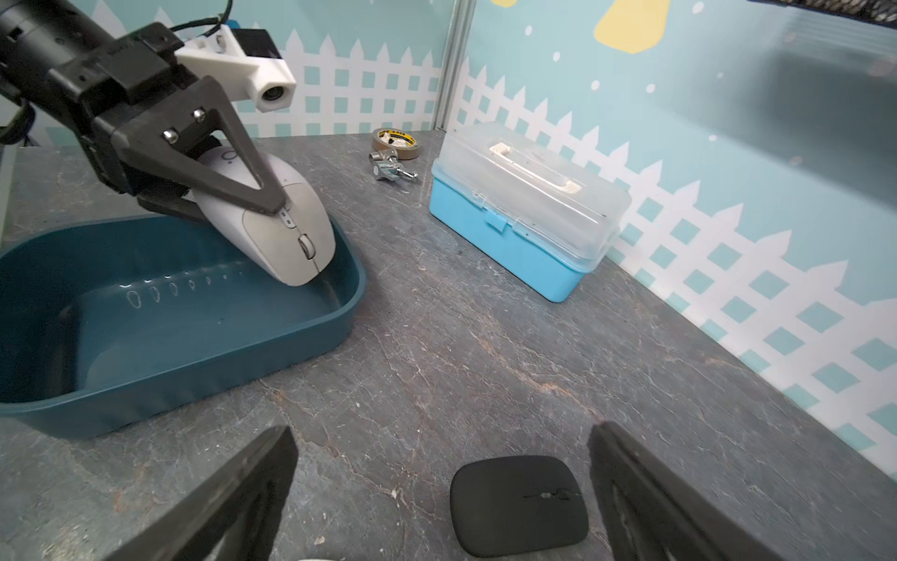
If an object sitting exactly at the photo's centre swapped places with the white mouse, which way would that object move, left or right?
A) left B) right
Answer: A
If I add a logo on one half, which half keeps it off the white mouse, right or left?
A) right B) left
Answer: A
